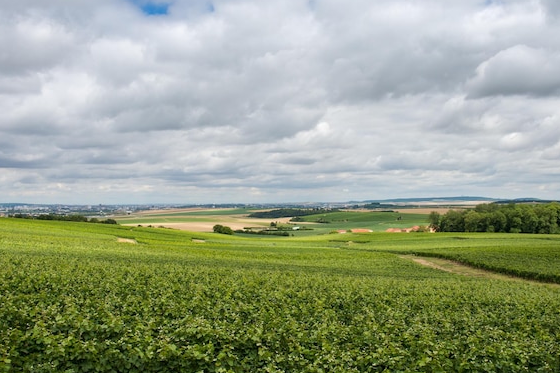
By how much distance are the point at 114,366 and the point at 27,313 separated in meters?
5.68

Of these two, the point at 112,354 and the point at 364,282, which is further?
the point at 364,282

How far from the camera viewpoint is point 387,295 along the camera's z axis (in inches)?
846

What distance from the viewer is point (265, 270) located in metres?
33.3

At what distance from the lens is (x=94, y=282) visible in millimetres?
20338

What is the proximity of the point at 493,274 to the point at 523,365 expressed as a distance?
3870 centimetres

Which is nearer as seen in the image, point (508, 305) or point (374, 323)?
point (374, 323)

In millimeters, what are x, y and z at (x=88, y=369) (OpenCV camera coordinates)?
(-4283, 4101, 9696)

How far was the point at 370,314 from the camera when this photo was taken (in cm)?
1572

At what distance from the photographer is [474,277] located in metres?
39.5

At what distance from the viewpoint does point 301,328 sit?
13.1m

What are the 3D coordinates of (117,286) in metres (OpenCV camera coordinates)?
(-7.31, 4.52, 19.57)

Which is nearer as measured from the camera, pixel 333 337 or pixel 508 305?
pixel 333 337

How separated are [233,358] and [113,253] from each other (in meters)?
33.5

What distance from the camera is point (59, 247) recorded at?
4264 centimetres

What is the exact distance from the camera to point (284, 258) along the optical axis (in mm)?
51966

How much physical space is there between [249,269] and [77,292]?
16522 mm

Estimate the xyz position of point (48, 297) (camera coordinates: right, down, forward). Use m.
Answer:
(-8.88, 4.27, 16.70)

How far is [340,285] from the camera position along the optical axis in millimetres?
24554

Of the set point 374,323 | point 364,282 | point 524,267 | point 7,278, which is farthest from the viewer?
point 524,267

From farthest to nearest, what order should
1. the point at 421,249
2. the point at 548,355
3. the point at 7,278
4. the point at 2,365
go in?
the point at 421,249, the point at 7,278, the point at 548,355, the point at 2,365

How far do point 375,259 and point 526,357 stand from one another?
42578 millimetres

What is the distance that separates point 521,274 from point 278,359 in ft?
135
